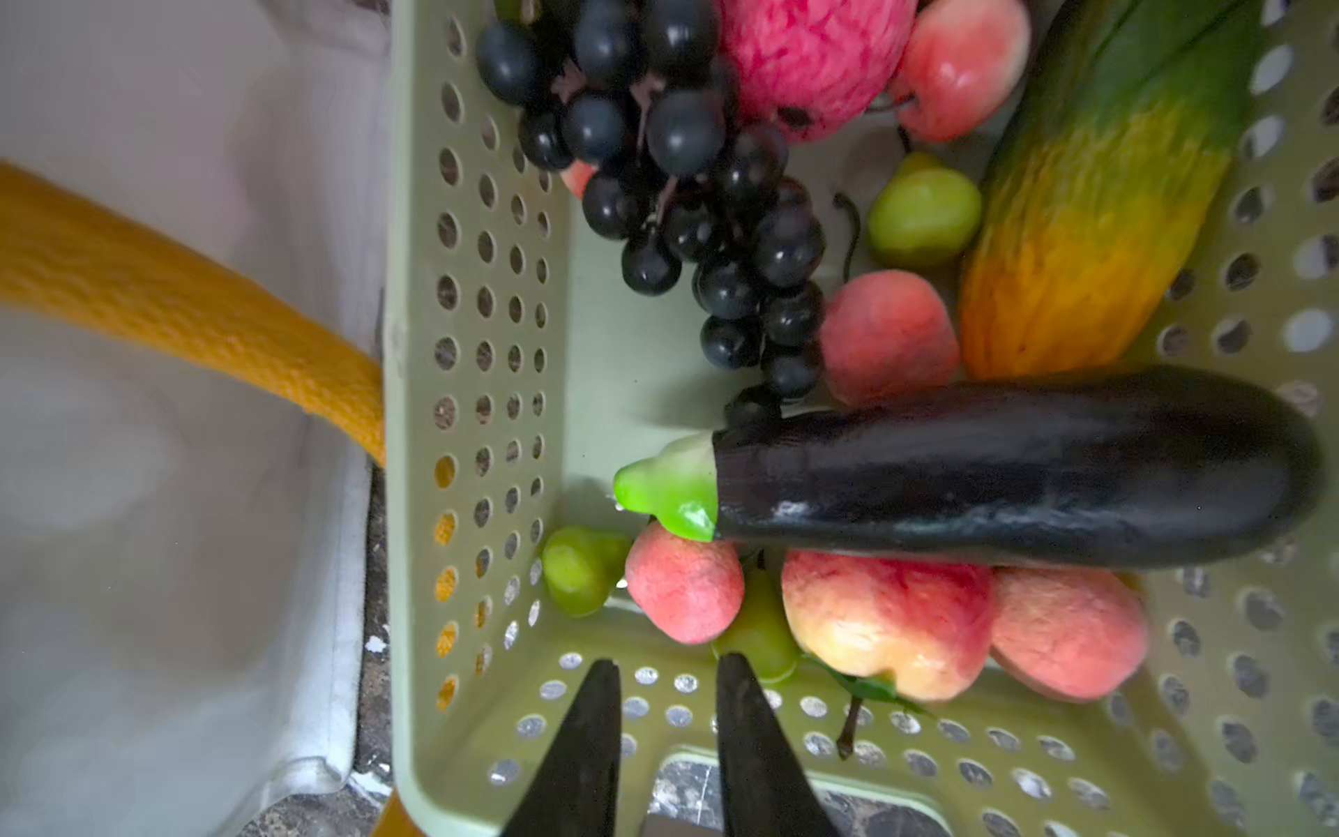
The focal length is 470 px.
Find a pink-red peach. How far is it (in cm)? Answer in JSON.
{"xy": [685, 577], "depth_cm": 14.7}
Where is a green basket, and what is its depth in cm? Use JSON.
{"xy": [546, 373], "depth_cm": 17.4}
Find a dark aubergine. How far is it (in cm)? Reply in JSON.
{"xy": [1127, 466], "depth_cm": 9.9}
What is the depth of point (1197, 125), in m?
0.11
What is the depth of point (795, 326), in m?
0.13
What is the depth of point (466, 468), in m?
0.14
